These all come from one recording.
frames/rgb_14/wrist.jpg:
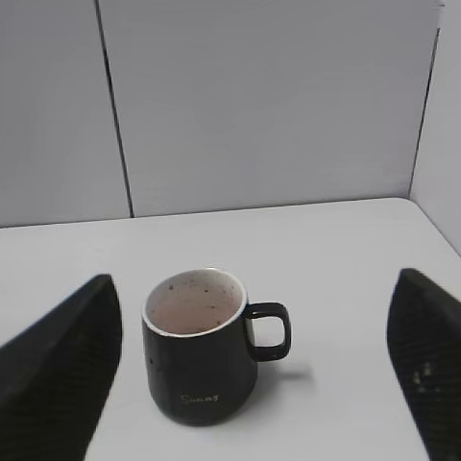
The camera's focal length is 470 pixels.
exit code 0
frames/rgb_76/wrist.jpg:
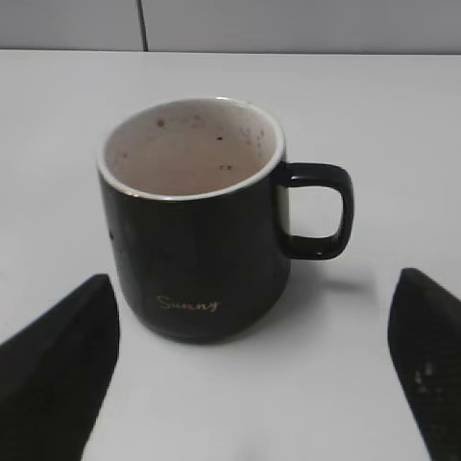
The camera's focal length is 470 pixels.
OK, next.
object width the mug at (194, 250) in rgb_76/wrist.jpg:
9.8 centimeters.
